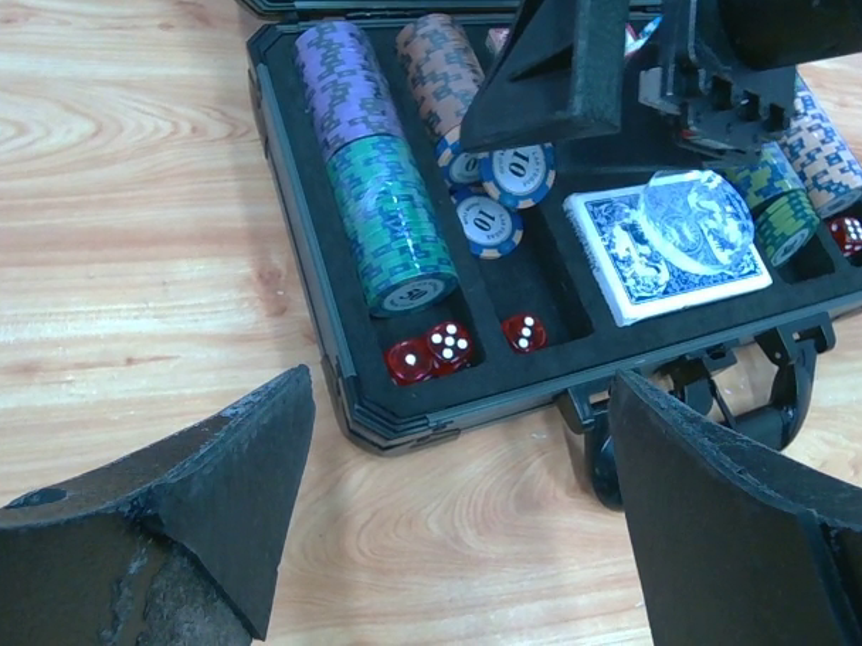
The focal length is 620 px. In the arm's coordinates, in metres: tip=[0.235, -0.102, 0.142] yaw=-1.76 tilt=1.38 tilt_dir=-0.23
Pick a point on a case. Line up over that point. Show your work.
Case: pixel (399, 418)
Where the gripper would land: (385, 493)
Offset right in the picture ≈ -0.003 m
Offset up in the picture ≈ 0.017 m
Picture right, in the arm's axes = (cos(yaw), sin(yaw)) = (cos(-1.76), sin(-1.76)) = (-0.188, -0.982)
Picture up, in the arm's axes = (-sin(yaw), cos(yaw)) = (0.982, -0.188)
Move = offset right × picture right + offset up × picture up = -0.003 × (-0.188, -0.982) + 0.017 × (0.982, -0.188) = (0.017, 0.000) m
Goal = tip + move = (0.235, -0.102) + (0.017, 0.000) = (0.252, -0.102) m
Length of the move = √(0.017² + 0.000²) = 0.017 m
Lined up before moving (within 0.02 m)? 0.017 < 0.02, so yes
